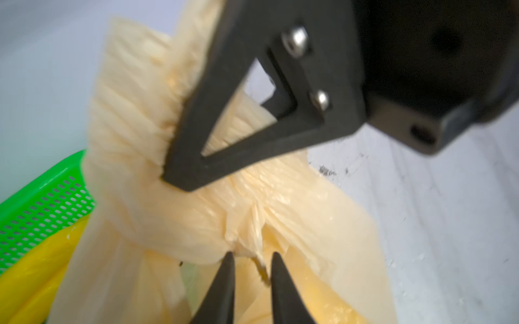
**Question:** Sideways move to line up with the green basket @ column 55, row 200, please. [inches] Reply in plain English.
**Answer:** Compared with the fingertips, the green basket @ column 55, row 200 sits off to the side by 10.8 in to the left.

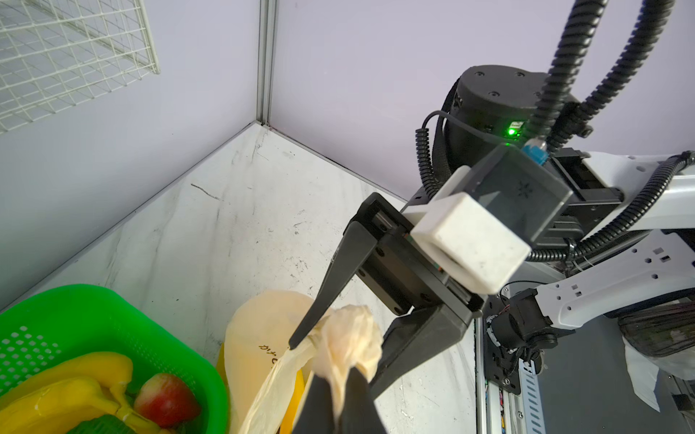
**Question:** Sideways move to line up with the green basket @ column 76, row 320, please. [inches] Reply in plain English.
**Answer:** Compared with the fingertips, the green basket @ column 76, row 320 sits off to the side by 12.7 in to the left.

